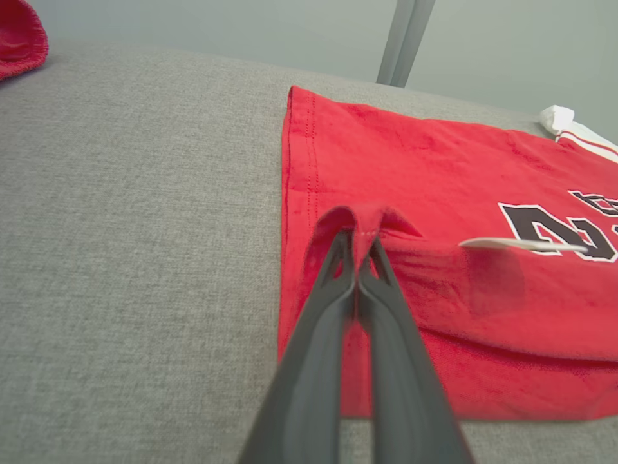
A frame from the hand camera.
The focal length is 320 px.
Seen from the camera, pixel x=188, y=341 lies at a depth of 12.8cm.
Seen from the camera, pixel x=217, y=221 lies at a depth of 16.5cm.
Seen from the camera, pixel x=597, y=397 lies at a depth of 12.7cm.
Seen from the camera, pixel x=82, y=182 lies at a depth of 17.1cm.
